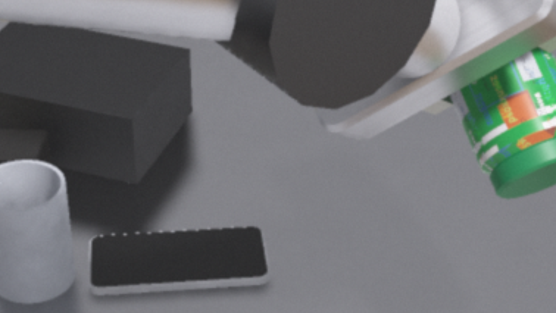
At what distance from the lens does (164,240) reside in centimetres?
100.9

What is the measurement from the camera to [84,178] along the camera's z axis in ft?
3.59

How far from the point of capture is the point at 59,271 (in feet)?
3.12

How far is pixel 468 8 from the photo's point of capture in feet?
2.14

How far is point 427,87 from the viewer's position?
0.67 m

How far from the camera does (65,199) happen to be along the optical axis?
93.6 cm
